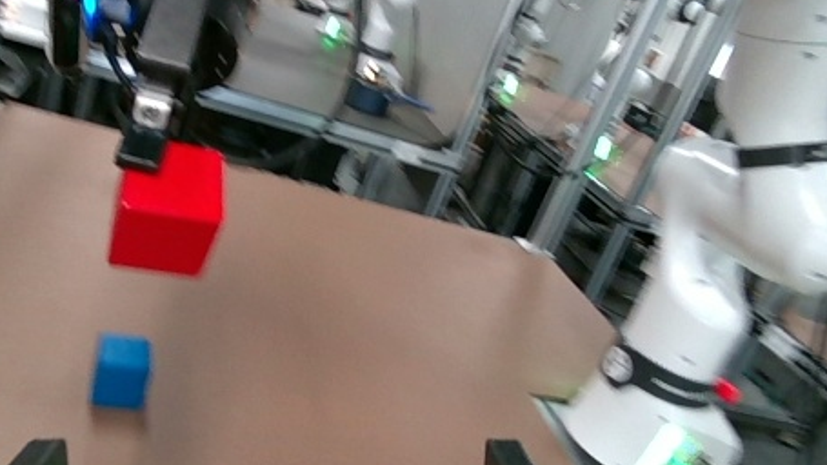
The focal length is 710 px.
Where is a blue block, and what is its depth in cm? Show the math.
Location: (122, 356)
Edges: (117, 407), (127, 336)
Span in the image = √((127 - 117)² + (407 - 336)²) = 72 px
Real span ≈ 6.7 cm
Distance from the camera = focal length × real span / span in the image = 710 × 6.7 / 72 = 66.1 cm
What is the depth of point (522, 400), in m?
0.940
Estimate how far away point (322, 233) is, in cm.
126.8
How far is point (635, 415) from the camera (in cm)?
82.7
